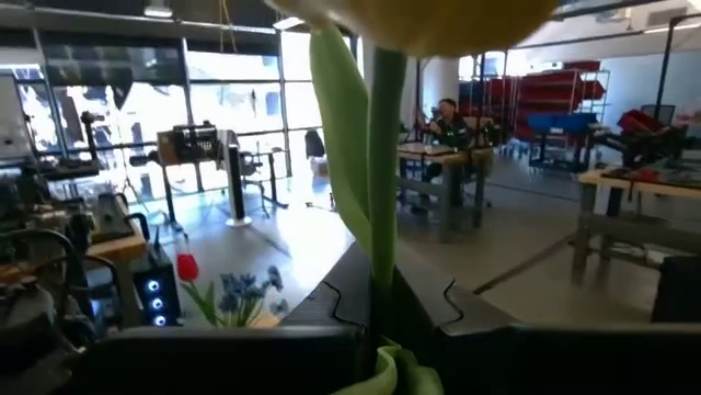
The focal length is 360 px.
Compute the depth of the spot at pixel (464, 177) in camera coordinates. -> ~3.623 m
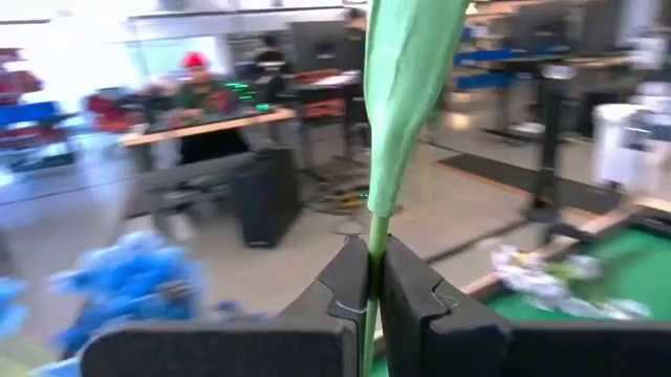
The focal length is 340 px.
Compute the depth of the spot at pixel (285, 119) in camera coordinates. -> ~2.646 m
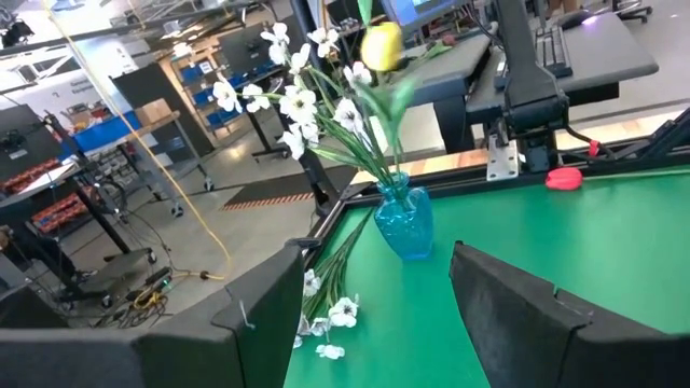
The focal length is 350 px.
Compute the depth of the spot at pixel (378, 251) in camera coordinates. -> ~0.564 m
